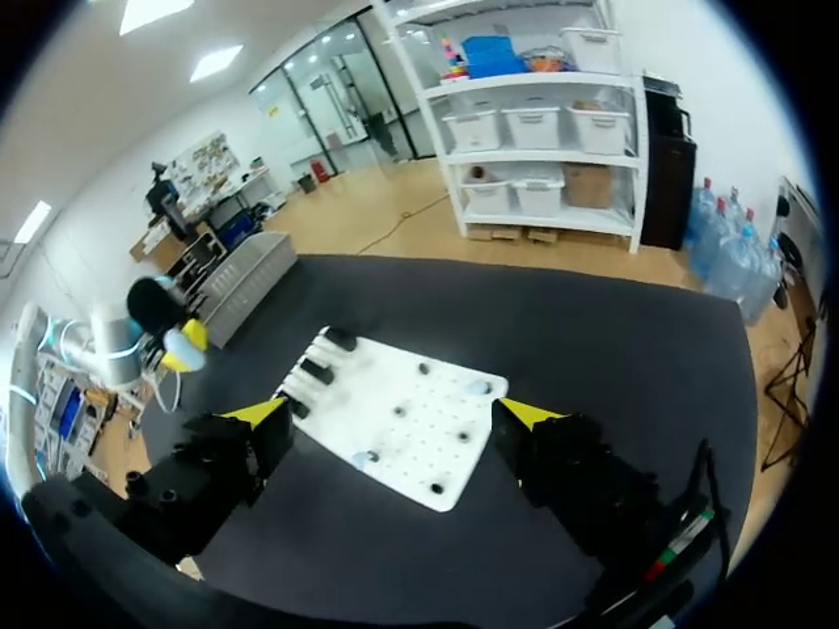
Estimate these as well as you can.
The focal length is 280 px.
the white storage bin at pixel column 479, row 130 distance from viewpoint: 48 in.
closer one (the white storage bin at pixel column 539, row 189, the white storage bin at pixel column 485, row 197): The white storage bin at pixel column 539, row 189.
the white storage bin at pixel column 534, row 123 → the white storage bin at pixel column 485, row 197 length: 22 in.
